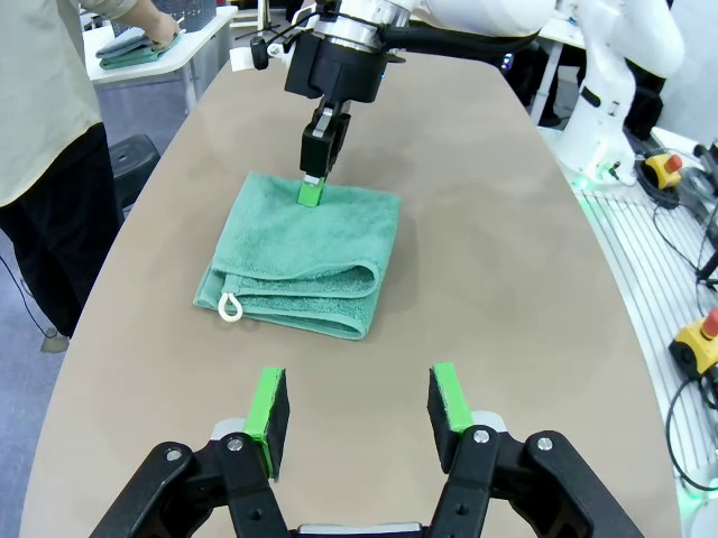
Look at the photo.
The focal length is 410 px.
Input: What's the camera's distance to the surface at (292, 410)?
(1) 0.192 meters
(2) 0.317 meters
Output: (2) 0.317 meters
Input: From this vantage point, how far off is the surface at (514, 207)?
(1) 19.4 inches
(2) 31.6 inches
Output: (1) 19.4 inches
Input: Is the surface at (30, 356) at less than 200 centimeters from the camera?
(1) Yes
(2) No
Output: (1) Yes
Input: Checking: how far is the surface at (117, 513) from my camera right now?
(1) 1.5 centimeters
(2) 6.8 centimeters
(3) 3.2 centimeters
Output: (2) 6.8 centimeters
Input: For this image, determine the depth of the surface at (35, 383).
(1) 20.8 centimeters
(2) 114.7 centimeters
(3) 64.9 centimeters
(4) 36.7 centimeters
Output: (2) 114.7 centimeters
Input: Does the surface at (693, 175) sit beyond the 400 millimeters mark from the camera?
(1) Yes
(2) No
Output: (1) Yes
